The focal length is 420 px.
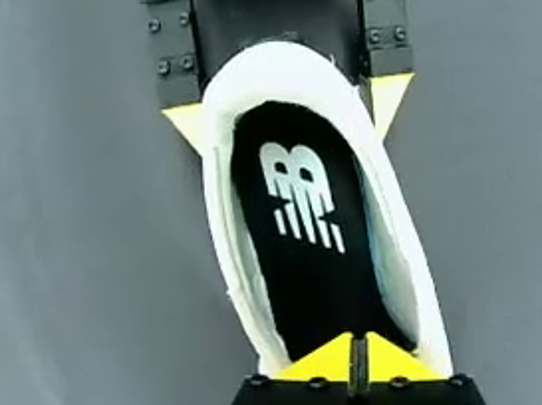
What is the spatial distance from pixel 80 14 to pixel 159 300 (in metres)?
0.190

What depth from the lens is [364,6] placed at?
16.7 centimetres

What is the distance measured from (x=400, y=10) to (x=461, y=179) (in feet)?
0.359

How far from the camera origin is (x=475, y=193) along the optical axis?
0.741 feet

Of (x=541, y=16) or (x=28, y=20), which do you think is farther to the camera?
(x=28, y=20)

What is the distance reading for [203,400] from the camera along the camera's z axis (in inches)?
10.21

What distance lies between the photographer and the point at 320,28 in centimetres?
22.3

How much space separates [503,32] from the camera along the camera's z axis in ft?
0.693

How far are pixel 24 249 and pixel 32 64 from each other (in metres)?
0.124

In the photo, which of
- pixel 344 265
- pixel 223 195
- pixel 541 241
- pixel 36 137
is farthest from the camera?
pixel 36 137

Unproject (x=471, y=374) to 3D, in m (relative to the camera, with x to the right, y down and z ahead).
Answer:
(0.130, 0.120, 0.242)

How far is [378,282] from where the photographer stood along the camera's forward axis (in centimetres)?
20.1

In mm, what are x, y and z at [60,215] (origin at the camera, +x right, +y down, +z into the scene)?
(-141, 10, 253)

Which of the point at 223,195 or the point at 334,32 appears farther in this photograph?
the point at 334,32

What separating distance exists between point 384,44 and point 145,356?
23.6cm

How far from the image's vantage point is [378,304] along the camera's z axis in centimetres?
20.5

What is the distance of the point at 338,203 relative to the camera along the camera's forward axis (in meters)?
0.198

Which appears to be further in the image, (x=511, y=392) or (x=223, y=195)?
(x=511, y=392)

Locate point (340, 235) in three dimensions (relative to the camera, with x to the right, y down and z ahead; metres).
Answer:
(0.034, 0.016, 0.201)

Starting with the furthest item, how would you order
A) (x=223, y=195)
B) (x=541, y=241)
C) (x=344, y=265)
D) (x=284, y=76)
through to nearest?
1. (x=541, y=241)
2. (x=344, y=265)
3. (x=223, y=195)
4. (x=284, y=76)

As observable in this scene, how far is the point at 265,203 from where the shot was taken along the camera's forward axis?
202 millimetres

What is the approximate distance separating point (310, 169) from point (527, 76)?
0.151m

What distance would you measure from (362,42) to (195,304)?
177mm
